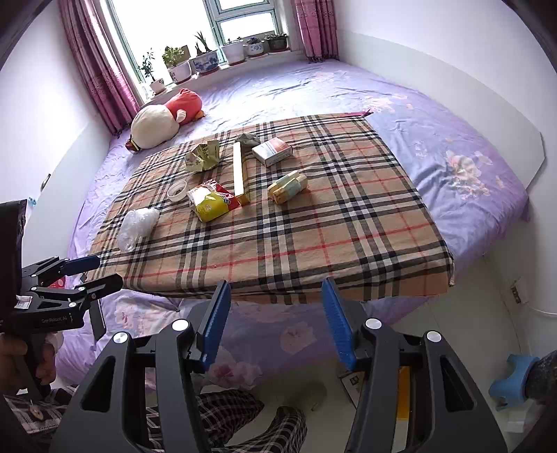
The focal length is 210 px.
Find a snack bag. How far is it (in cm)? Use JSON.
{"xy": [211, 200], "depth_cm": 27.8}
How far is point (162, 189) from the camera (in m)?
0.36
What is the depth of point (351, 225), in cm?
23.0
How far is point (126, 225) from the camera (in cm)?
25.1
